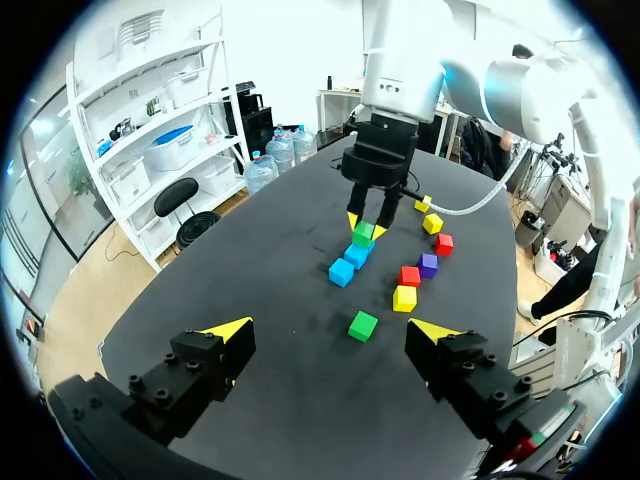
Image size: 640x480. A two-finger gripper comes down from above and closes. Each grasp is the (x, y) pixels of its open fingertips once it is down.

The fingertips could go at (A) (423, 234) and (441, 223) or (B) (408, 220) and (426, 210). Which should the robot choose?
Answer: A

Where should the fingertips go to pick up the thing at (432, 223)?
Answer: [[422, 218], [442, 236]]

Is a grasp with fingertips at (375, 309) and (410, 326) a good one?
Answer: No

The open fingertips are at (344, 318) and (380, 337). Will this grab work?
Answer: Yes

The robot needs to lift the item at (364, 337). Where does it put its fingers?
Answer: [[346, 321], [377, 336]]

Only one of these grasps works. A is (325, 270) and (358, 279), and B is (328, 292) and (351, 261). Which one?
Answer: A

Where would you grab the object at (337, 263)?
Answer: [[324, 265], [360, 285]]

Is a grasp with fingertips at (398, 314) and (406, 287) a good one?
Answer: No

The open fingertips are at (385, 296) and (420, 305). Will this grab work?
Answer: Yes

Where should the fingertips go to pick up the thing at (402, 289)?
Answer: [[386, 300], [417, 303]]

